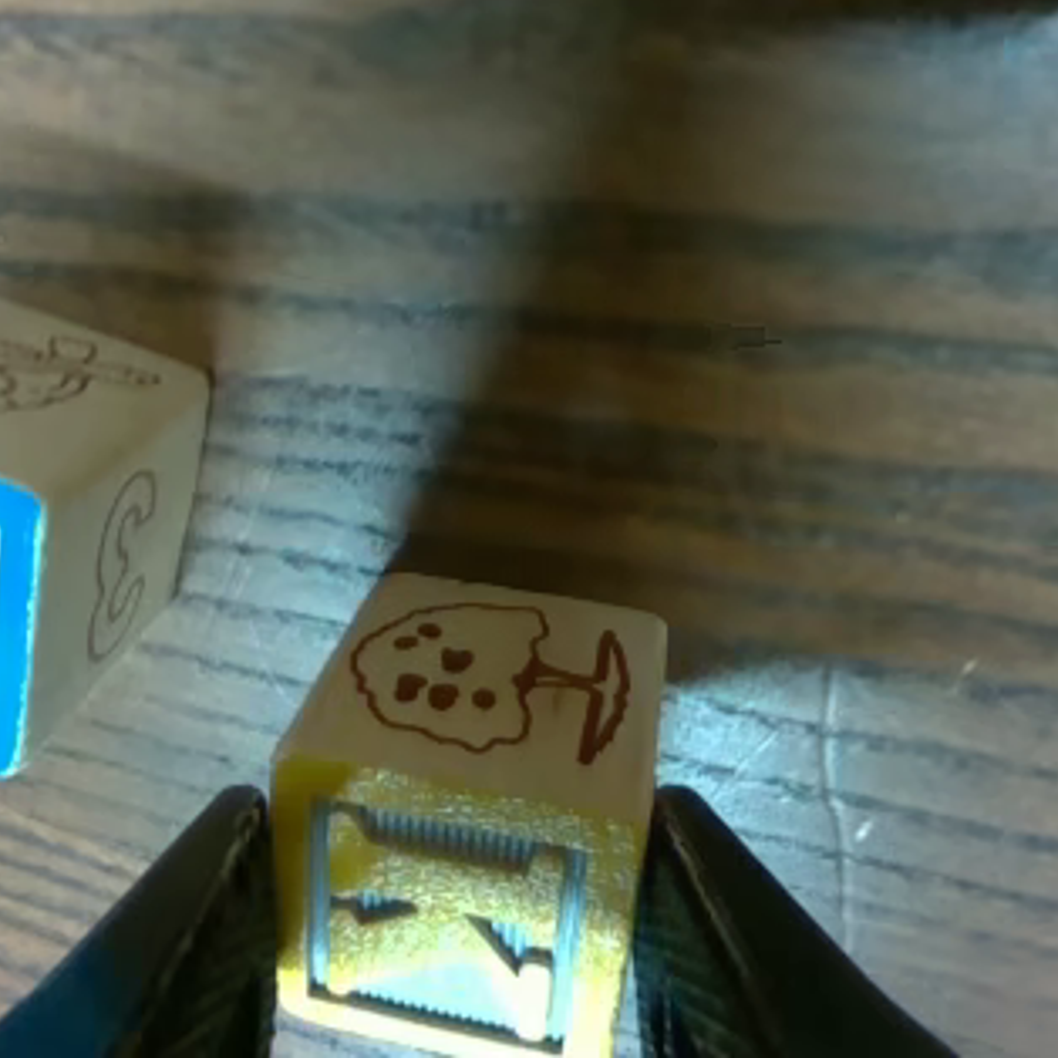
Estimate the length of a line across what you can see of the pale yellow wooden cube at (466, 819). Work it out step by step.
True size ≈ 2.8 cm
Opposite edges: (273, 790), (640, 845)
Apparent size = √((640 - 273)² + (845 - 790)²) = 371 px
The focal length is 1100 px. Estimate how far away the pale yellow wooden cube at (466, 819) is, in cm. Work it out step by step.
Distance from the camera = focal length × true size / apparent size = 1100 × 2.8 / 371 = 8.3 cm
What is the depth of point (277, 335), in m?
0.107
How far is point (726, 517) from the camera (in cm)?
10.3
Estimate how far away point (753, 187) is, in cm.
9.2
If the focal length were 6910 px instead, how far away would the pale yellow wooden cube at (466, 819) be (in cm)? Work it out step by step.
Distance from the camera = focal length × true size / apparent size = 6910 × 2.8 / 371 = 52.2 cm
